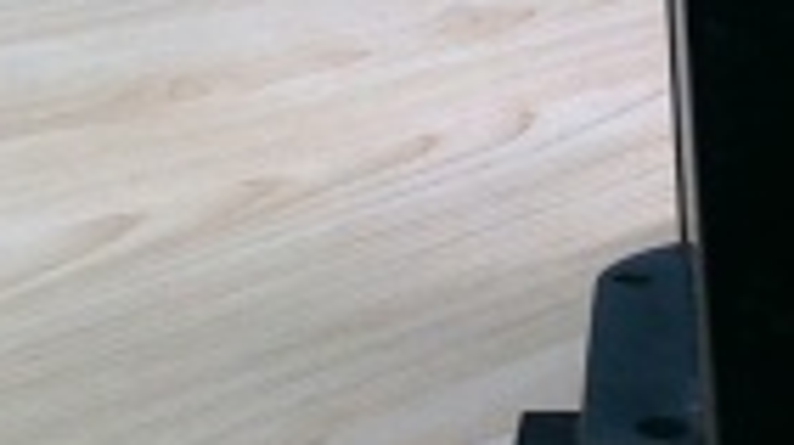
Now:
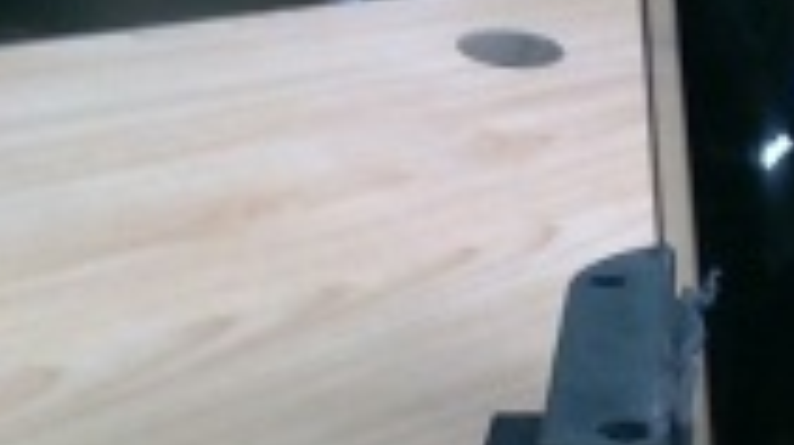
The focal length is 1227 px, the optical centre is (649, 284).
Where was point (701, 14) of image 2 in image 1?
moved
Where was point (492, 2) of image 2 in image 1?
out of view
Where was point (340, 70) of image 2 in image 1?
out of view
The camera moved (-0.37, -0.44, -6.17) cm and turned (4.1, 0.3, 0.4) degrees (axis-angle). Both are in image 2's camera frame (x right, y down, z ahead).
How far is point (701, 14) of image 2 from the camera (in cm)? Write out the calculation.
In image 1: it moved, so can't triangulate
Estimated depth ~ 8.8 cm
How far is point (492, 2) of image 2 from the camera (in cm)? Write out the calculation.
In image 1: out of view, so can't triangulate
Estimated depth ~ 62.9 cm
